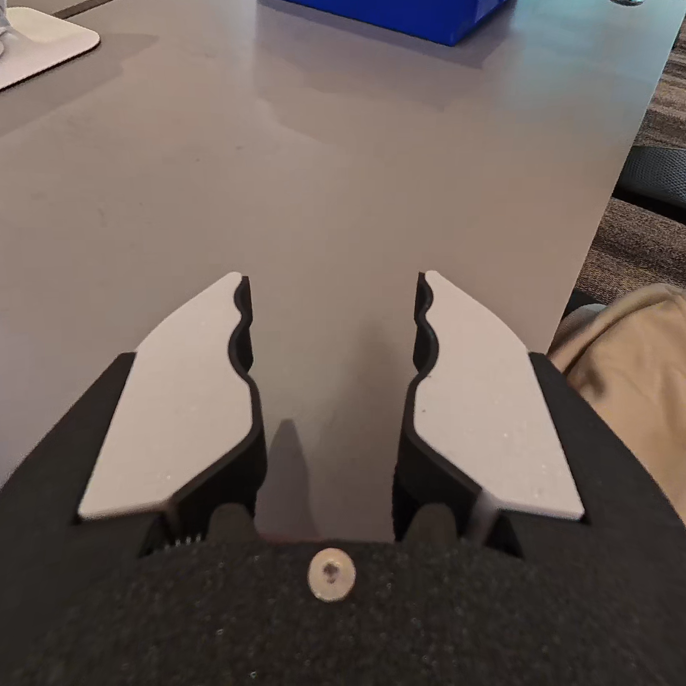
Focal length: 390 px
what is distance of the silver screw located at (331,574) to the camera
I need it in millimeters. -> 55
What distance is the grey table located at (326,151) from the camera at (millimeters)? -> 281
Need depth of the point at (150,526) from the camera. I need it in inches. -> 2.4
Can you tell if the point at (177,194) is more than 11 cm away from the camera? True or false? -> True.
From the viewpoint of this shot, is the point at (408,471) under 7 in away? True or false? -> True.
